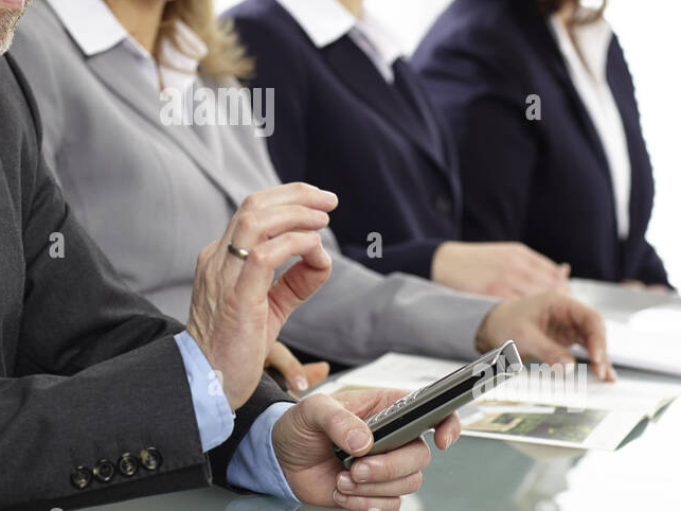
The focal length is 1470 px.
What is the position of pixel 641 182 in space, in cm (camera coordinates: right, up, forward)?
(74, 18, 370)

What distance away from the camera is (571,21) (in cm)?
368

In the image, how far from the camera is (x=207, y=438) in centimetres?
136

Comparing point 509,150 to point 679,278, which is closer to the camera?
point 509,150

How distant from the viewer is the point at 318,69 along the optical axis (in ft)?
10.1

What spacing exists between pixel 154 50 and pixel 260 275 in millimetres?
1326

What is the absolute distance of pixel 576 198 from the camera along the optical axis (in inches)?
138

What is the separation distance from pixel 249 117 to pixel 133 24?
0.34 meters

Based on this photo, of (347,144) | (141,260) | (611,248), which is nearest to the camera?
(141,260)

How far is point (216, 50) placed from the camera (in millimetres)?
2729

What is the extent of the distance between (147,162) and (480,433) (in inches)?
30.4

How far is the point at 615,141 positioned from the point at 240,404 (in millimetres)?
2394

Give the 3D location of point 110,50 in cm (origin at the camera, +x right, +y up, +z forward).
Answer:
(-38, 34, 242)

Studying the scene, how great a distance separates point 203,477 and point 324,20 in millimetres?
1896

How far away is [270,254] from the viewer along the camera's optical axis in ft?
4.53

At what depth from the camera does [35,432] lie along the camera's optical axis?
4.27 ft

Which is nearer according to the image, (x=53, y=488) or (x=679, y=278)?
(x=53, y=488)

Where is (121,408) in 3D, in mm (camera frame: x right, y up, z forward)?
(-198, -139, 1332)

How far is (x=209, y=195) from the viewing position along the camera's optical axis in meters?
2.43

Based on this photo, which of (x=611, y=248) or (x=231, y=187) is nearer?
(x=231, y=187)

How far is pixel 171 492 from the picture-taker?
1439mm

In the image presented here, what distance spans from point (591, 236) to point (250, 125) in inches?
42.8

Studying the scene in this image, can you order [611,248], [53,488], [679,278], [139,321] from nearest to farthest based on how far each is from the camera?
1. [53,488]
2. [139,321]
3. [611,248]
4. [679,278]
